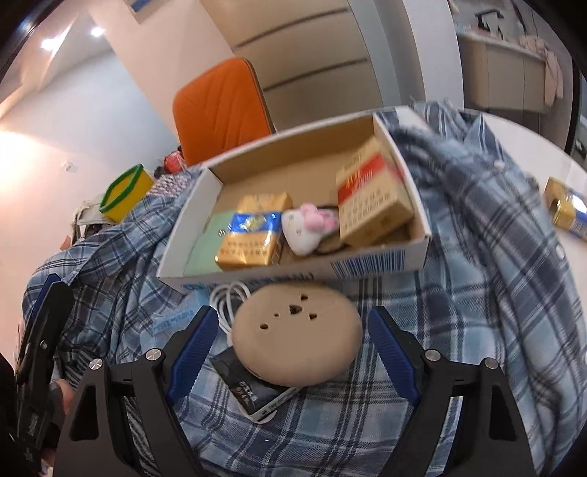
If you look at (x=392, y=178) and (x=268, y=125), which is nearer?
(x=392, y=178)

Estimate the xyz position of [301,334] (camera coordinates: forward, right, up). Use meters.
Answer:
(0.122, 0.005, -0.050)

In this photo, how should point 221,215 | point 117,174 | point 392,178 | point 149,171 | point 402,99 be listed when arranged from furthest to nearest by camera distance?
point 149,171
point 117,174
point 402,99
point 221,215
point 392,178

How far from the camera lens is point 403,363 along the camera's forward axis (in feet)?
0.22

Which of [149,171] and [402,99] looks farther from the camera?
[149,171]

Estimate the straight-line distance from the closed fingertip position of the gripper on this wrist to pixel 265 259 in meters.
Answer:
0.06

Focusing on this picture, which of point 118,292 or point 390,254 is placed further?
point 118,292

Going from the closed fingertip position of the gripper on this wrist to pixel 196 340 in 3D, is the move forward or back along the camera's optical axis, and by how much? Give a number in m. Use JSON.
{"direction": "back", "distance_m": 0.044}

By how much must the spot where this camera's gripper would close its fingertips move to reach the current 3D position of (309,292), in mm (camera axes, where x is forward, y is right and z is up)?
(24, 10, 5)

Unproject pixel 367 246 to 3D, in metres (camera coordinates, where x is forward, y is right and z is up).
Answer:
(0.169, 0.058, 0.001)

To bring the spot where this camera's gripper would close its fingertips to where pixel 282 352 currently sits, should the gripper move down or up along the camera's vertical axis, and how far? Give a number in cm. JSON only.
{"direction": "down", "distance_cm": 1.9}

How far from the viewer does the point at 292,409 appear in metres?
0.12

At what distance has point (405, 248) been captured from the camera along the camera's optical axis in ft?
0.41

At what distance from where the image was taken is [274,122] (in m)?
0.94

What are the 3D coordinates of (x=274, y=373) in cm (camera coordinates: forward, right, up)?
(10.3, -1.0, -6.5)

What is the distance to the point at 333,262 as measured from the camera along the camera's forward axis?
14.3 centimetres

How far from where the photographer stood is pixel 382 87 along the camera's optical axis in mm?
1127

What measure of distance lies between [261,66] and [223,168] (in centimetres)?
76.4

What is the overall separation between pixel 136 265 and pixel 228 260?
0.21 m

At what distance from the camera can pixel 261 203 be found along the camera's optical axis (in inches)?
9.00

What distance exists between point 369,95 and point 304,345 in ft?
3.38

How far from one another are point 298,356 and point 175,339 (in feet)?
0.20

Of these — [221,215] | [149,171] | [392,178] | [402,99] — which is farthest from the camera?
[149,171]

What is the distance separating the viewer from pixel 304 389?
133mm

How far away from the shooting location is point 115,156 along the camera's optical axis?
1939mm

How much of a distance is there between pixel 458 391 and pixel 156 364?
0.365 feet

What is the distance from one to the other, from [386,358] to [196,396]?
0.17m
